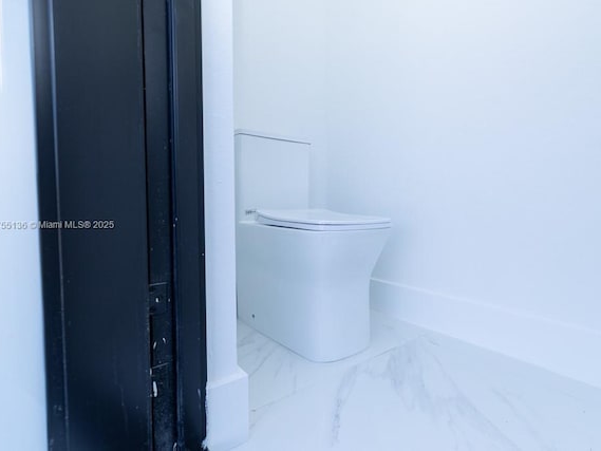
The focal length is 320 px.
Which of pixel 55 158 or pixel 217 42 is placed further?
pixel 217 42

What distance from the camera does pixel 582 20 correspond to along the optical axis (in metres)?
0.90

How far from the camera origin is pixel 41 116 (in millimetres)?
446

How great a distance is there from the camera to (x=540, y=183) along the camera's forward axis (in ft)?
3.27

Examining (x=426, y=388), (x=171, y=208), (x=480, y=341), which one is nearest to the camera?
(x=171, y=208)

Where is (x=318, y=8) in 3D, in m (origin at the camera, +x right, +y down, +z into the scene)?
(0.10, -1.18, 1.75)

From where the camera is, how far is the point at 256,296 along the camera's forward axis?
130 centimetres

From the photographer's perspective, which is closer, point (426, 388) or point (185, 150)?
point (185, 150)

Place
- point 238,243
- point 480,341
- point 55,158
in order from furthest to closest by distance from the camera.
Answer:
point 238,243, point 480,341, point 55,158

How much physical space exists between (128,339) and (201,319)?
12 cm

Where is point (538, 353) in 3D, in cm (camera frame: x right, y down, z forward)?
(76, 41, 99)

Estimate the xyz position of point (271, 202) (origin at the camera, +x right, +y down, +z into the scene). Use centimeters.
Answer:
(-12, -10, 143)

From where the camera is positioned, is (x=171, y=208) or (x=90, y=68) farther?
(x=171, y=208)

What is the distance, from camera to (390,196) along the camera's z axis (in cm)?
146

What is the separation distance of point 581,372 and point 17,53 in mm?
1436

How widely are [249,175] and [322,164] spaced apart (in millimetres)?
567

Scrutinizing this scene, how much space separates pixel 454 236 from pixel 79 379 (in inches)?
47.0

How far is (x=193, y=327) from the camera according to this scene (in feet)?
1.95

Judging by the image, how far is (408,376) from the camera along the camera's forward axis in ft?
3.13

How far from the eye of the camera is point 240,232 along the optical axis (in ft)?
4.24

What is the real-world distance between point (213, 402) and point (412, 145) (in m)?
1.19

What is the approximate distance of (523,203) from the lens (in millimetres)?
1036

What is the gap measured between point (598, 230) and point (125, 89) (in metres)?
1.20
